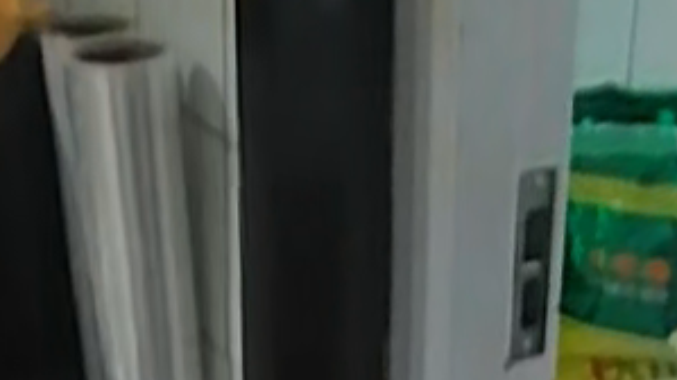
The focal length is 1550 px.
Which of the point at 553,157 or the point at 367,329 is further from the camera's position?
the point at 367,329

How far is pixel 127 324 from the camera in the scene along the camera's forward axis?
0.900 metres

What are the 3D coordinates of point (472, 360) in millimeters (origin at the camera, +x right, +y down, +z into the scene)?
(77, 99, 891)

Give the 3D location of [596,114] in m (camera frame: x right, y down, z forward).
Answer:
(0.201, -0.059, 1.208)

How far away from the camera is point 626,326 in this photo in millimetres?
1177

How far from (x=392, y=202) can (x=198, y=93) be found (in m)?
0.157

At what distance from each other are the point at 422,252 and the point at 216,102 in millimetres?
169

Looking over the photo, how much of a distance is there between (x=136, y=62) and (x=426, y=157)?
0.592 feet

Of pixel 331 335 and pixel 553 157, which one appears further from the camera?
pixel 331 335

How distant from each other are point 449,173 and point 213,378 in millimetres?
186

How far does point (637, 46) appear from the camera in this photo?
4.629 feet

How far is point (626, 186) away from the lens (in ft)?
3.733

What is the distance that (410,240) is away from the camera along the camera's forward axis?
907 mm

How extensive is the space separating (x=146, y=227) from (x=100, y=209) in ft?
0.138

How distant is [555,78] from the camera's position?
0.823 m

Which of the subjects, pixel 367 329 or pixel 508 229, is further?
pixel 367 329

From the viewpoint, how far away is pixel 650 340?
1.186 m

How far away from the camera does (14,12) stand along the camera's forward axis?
790 mm

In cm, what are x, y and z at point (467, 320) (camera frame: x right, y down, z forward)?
(7.4, 7.5, 88.7)

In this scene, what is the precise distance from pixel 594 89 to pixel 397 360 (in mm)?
330

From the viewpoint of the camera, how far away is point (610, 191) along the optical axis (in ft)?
3.702
